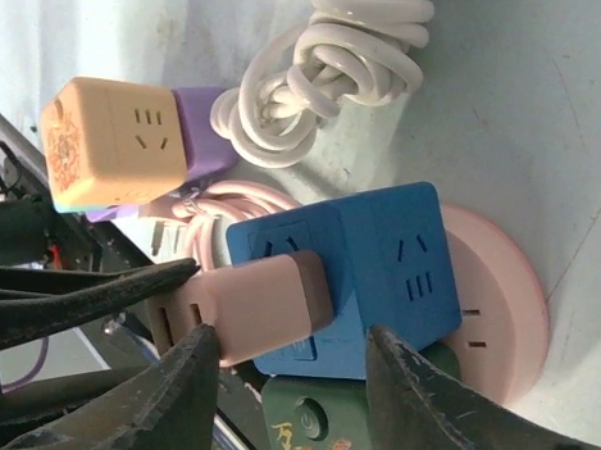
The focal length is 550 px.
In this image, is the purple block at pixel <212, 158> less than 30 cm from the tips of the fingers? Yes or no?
yes
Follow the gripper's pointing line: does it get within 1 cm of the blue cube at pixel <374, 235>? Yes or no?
no
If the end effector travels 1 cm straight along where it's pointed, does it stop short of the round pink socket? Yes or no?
yes
